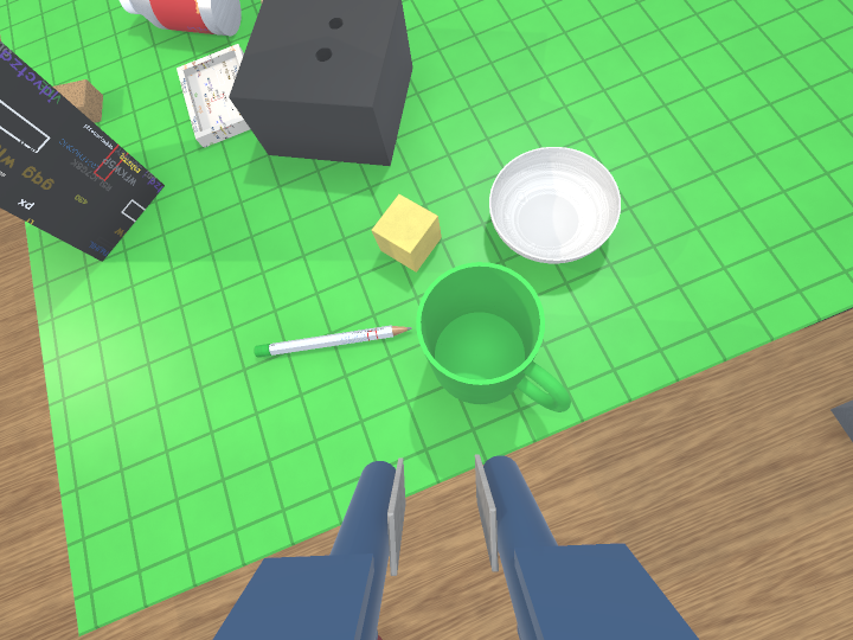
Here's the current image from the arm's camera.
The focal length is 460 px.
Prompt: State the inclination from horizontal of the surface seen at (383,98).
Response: Approx. 90°.

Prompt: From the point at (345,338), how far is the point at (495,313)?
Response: Approx. 12.9 centimetres.

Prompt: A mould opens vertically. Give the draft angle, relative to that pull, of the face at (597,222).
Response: Approx. 49°.

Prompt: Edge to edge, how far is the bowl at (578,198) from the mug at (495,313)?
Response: Approx. 4.4 centimetres.

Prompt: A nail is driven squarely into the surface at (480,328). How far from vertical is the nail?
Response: Approx. 0°.

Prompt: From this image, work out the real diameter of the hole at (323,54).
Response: Approx. 1.5 centimetres.

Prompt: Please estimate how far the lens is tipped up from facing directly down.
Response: Approx. 18°.

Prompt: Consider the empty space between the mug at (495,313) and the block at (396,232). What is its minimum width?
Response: Approx. 5.4 centimetres.

